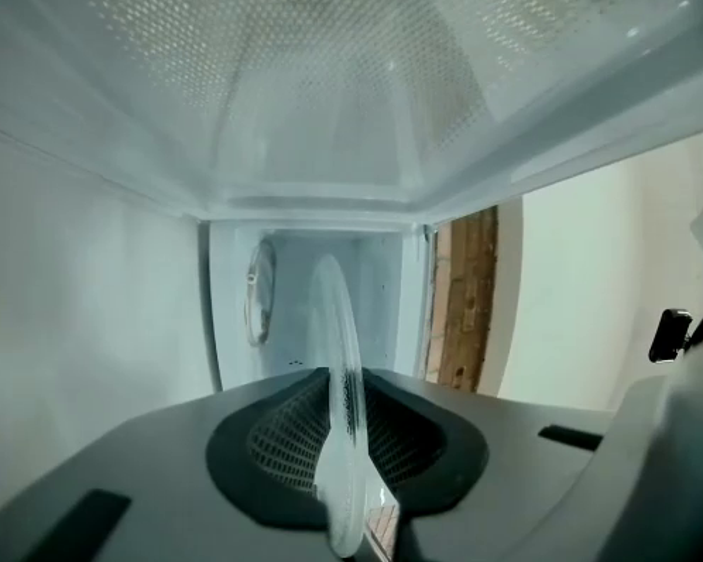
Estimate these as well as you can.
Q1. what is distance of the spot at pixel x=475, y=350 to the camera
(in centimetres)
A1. 65.7 cm

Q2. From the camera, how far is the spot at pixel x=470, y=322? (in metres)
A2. 0.672 m

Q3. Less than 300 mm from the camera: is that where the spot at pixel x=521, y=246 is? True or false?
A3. false

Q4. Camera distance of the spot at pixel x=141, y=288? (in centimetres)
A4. 13.5 cm

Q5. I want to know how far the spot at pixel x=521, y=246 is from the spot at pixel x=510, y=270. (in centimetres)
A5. 7.6 cm

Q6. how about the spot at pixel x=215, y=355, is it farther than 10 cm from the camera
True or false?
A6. true

